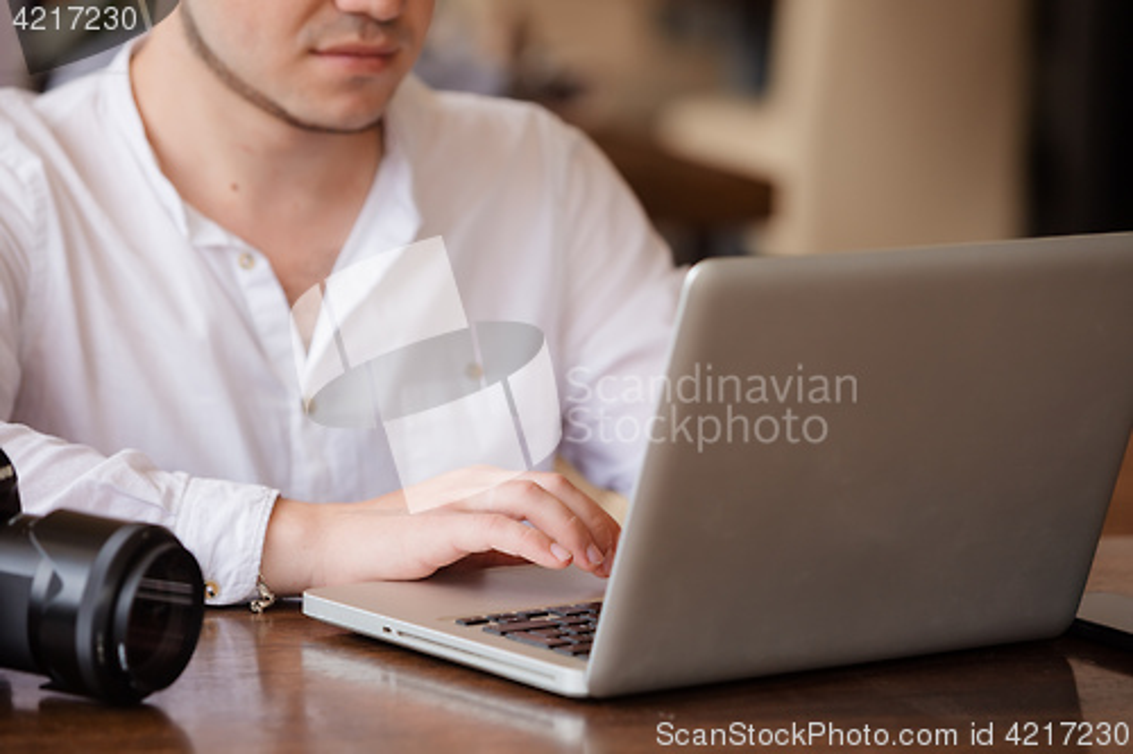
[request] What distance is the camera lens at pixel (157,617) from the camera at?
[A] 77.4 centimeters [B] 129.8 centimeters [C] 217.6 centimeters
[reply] B
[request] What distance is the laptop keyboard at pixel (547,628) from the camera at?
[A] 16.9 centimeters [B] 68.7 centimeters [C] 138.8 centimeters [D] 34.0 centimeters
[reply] C
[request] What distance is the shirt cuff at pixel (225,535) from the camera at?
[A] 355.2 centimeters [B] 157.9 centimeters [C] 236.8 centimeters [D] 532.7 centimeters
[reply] B
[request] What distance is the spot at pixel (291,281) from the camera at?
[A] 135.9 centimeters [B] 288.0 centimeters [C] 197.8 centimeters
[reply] C
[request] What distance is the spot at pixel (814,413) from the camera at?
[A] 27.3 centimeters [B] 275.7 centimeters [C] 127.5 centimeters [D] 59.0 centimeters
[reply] C
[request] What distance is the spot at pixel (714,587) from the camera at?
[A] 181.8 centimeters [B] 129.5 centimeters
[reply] B
